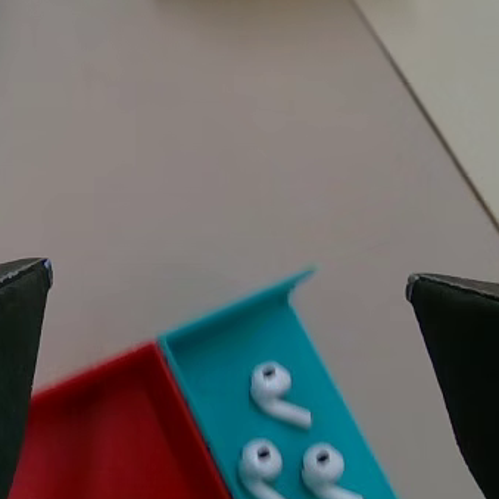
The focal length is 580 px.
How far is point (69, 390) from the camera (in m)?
0.19
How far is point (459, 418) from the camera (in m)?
0.09
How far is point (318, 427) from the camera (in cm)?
21.1
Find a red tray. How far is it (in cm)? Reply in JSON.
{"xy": [111, 434], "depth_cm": 18.9}
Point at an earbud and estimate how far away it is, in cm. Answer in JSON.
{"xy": [271, 380], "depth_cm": 20.8}
